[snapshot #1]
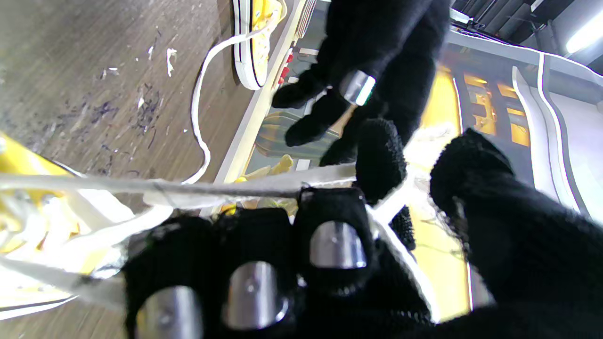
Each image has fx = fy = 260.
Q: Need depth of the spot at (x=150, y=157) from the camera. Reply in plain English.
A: Roughly 275mm from the viewpoint.
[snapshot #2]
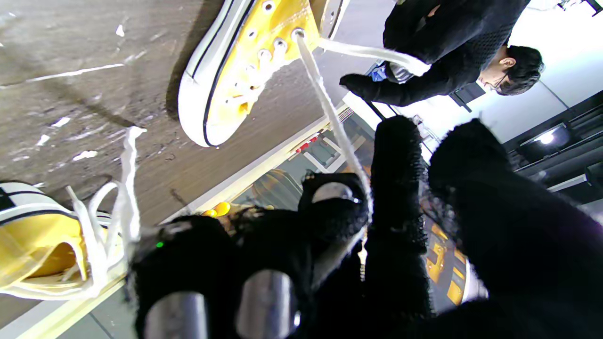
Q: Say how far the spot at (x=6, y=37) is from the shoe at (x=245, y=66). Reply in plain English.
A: About 134mm apart.
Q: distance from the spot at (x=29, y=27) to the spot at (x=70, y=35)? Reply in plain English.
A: 19mm or so.
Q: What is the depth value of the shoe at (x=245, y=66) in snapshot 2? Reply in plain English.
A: The depth is 210mm.
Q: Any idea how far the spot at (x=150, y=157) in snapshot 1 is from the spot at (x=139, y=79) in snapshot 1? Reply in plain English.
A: About 85mm, straight-line.
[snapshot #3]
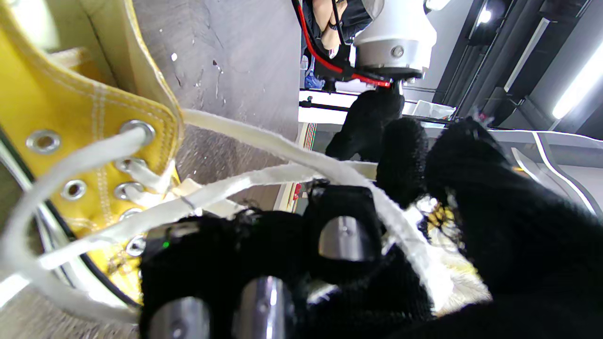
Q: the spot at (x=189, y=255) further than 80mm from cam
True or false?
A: False
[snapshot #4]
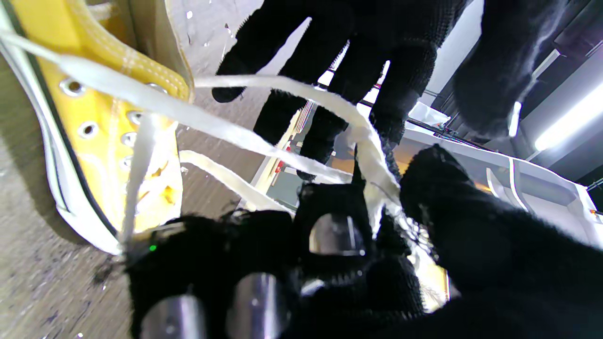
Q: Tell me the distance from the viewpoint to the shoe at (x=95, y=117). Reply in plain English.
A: Its depth is about 112mm.
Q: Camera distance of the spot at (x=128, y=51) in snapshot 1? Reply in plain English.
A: Somewhere near 205mm.
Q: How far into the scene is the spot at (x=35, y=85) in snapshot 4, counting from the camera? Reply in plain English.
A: It's roughly 99mm from the lens.
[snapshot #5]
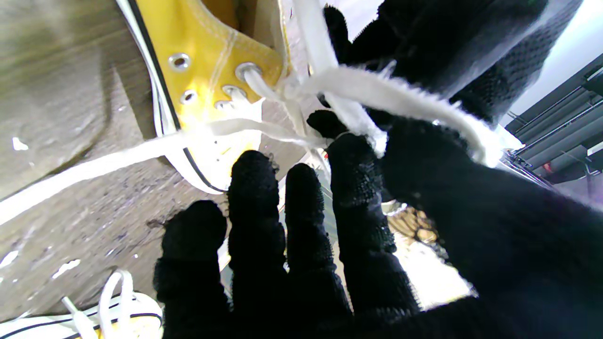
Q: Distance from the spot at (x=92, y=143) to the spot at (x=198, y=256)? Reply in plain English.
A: That's roughly 110mm.
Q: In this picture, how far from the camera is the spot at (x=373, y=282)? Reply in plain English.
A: I'd estimate 94mm.
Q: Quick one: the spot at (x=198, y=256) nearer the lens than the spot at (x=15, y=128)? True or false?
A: True
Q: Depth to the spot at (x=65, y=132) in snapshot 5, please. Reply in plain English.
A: 126mm from the camera.
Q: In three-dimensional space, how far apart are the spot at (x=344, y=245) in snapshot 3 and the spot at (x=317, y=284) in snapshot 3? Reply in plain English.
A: I get 12mm.
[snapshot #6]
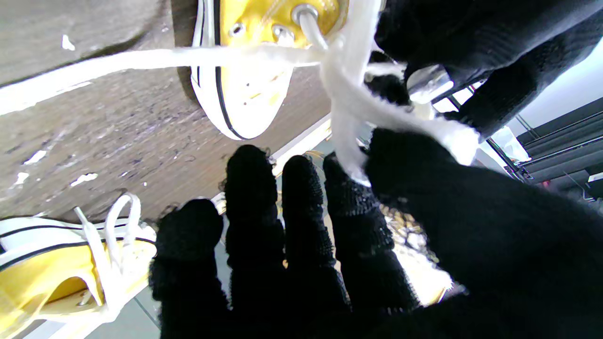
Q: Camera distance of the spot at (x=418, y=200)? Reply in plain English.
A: It's 69mm away.
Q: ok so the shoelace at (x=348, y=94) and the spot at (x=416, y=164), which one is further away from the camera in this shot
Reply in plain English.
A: My answer is the shoelace at (x=348, y=94).
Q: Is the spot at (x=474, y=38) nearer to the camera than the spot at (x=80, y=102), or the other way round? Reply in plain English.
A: The spot at (x=474, y=38), by the look of it.
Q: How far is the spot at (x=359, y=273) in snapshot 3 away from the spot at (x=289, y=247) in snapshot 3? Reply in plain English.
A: Looks like 18mm.
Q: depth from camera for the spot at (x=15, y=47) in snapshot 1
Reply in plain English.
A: It's about 124mm away.
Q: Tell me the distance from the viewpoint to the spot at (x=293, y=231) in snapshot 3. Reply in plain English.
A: It's roughly 68mm from the lens.
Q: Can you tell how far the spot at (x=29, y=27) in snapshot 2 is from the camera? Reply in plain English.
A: I'd estimate 124mm.
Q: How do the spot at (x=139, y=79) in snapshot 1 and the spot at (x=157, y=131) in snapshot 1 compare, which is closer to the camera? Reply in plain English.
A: The spot at (x=139, y=79) in snapshot 1.
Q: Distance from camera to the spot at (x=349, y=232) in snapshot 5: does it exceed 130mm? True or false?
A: False
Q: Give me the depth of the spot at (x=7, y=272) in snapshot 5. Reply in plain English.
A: I'd estimate 145mm.
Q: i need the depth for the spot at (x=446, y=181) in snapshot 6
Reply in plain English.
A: About 64mm.
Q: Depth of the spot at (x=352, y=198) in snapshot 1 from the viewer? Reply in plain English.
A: The depth is 67mm.
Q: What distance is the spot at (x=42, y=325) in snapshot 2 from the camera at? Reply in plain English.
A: 347mm, roughly.
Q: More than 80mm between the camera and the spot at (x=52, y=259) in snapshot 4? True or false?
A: True
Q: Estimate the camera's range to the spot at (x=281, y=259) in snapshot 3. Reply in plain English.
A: It's about 63mm away.
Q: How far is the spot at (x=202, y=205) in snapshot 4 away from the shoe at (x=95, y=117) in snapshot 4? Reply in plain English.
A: Around 323mm, point to point.
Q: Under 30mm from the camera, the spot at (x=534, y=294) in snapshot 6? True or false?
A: False
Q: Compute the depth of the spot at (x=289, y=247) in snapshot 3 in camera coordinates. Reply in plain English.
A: It's about 65mm away.
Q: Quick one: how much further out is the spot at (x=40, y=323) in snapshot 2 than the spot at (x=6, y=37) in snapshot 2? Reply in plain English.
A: Roughly 225mm farther from the camera.
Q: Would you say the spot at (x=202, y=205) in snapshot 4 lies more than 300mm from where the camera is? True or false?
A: True
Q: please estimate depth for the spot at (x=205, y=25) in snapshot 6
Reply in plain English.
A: 148mm, roughly.
